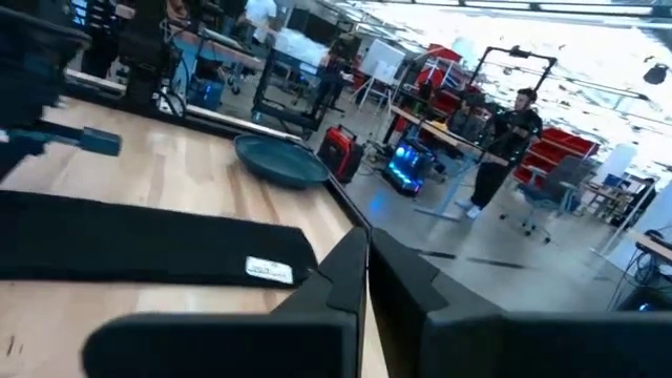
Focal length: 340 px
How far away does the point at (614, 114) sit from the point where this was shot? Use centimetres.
363.9 cm.
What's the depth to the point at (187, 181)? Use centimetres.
49.6 cm.
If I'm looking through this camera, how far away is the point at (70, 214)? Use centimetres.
33.6 cm.
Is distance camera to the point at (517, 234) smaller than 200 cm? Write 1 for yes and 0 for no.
0
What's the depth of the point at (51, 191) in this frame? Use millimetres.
357 mm.
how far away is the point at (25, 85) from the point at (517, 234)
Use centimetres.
410.4 cm.
